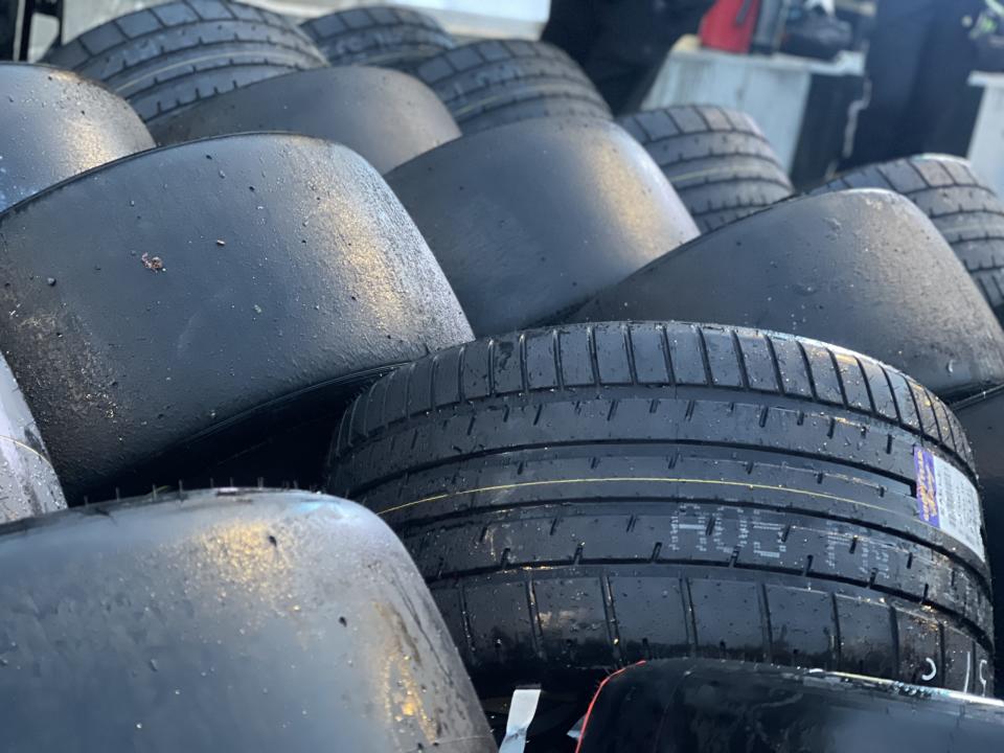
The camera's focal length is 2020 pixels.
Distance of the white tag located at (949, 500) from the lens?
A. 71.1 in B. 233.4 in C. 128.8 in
A. 71.1 in
